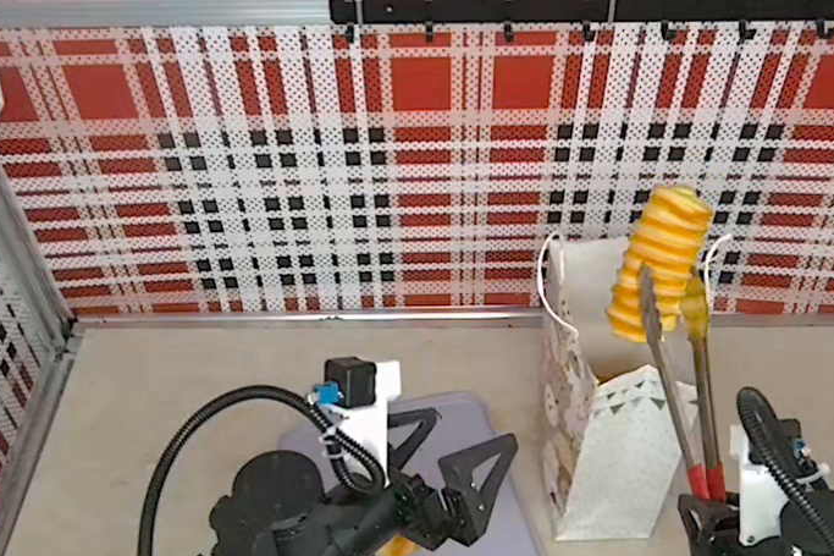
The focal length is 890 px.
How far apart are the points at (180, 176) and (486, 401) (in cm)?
47.1
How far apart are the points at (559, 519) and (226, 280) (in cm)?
58.5
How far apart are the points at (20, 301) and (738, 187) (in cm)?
94.5
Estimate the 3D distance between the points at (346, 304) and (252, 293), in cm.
13.3
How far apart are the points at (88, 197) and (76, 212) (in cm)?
3.2
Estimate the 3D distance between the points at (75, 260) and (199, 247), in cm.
16.5
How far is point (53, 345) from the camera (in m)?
1.255
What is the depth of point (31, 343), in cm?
123.0
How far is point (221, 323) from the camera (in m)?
1.285
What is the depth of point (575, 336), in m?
0.849
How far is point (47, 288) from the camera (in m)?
1.206
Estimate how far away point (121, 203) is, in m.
1.128
